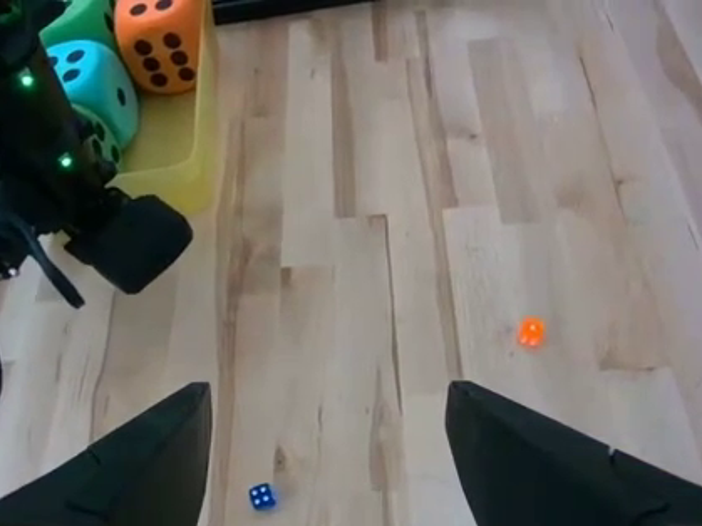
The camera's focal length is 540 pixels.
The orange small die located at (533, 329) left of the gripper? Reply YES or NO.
NO
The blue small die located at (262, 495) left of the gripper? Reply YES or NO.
YES
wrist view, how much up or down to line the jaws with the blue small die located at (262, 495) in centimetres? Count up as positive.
-17.9
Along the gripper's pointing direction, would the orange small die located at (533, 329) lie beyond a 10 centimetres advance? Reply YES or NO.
YES
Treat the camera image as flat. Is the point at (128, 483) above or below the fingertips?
below
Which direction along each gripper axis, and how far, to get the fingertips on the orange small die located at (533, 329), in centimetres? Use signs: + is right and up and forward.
(16.1, -8.6, 24.7)
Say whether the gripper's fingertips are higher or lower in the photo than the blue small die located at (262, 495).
higher
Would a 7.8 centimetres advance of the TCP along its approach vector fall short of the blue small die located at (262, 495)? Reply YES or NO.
YES
